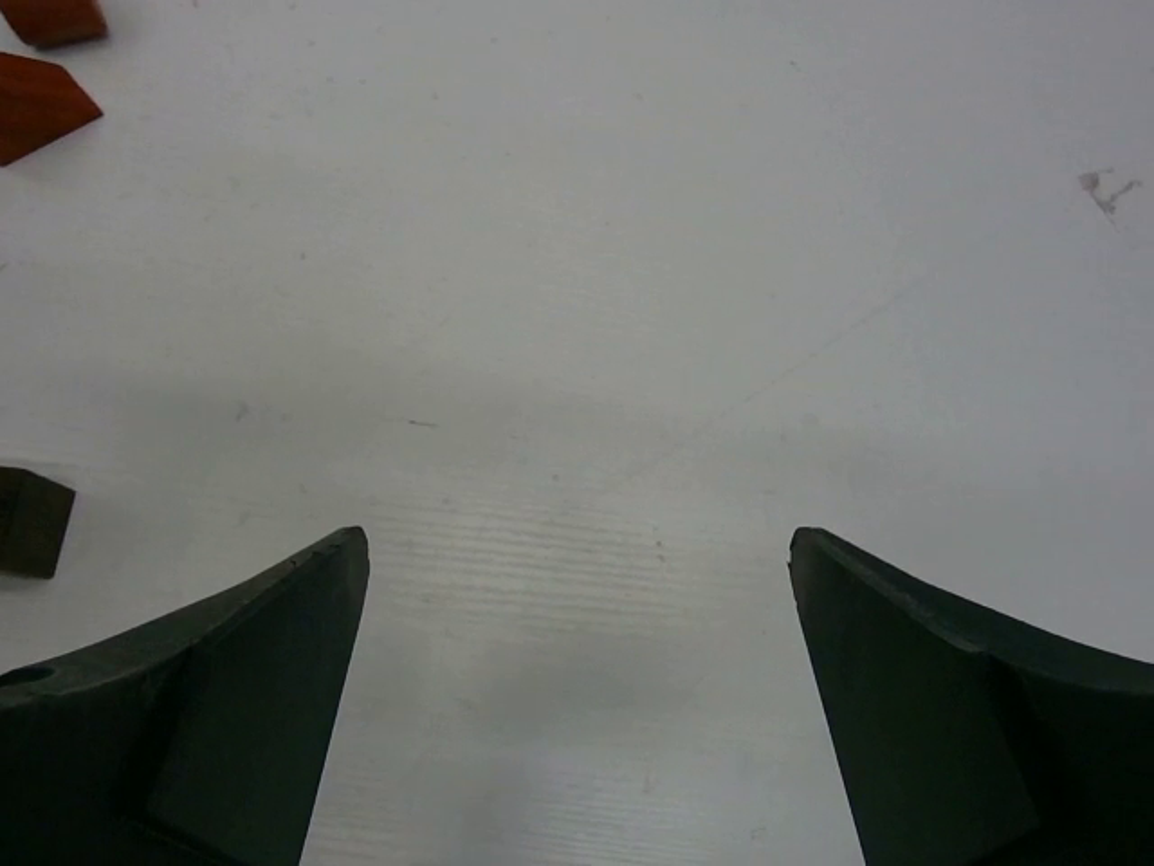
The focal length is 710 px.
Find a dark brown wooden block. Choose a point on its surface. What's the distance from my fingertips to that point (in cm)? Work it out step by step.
Where the fingertips would meet: pixel (584, 529), depth ~ 14.9 cm
Dark brown wooden block: pixel (33, 504), depth ~ 20.8 cm
Forward = object depth - fingertip depth = 20.8 - 14.9 = 5.9 cm
Right of the fingertips ~ -16.5 cm
Down from the fingertips ~ 0.0 cm
Distance = sqrt(forward**2 + right**2 + down**2) = sqrt(5.9**2 + (-16.5)**2 + 0.0**2) = 17.5 cm
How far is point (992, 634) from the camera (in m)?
0.087
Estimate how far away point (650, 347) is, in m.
0.276
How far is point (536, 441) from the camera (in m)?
0.258
